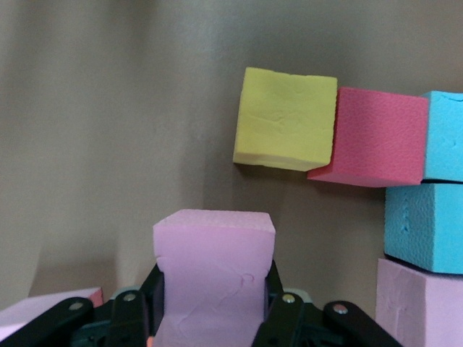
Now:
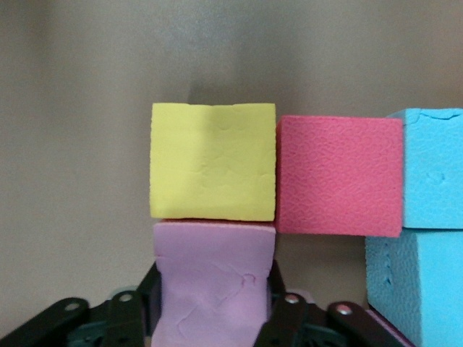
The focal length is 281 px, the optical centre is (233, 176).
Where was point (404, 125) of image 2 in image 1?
[429, 102]
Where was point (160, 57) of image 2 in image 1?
[233, 42]
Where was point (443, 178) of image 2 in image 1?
[455, 144]
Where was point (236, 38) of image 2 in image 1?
[295, 34]
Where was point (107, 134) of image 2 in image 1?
[184, 97]
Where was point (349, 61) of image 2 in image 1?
[382, 62]
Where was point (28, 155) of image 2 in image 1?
[116, 108]
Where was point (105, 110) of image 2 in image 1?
[185, 78]
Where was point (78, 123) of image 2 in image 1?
[161, 86]
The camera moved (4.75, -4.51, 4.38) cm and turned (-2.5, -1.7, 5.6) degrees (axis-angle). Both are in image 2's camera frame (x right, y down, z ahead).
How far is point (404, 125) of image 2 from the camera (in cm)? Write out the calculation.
Same point in image 1: (429, 102)
Lens distortion: small
Without the rotation = (429, 102) rotated by (2.5, 1.7, -5.6) degrees = (435, 67)
Parallax in y = 67 − 125 = -58 px
Pixels from centre = 67 − 176 = -109 px
Depth = (focal length × move down − pixels from centre × move ahead) ÷ parallax = (281 × (-4.51) − (-109) × 4.38) ÷ (-58) = (-1267.31 − (-477.42)) ÷ (-58) = -789.89 ÷ (-58) = 13.6 cm
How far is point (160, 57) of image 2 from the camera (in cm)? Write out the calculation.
Same point in image 1: (233, 42)
Lens distortion: small
Without the rotation = (233, 42) rotated by (2.5, 1.7, -5.6) degrees = (227, 27)
Parallax in x = 227 − 160 = 67 px
Pixels from centre = 227 − 233 = -6 px
Depth = (focal length × move right − pixels from centre × move ahead) ÷ parallax = (281 × 4.75 − (-6) × 4.38) ÷ 67 = (1334.75 − (-26.28)) ÷ 67 = 1361.03 ÷ 67 = 20.3 cm
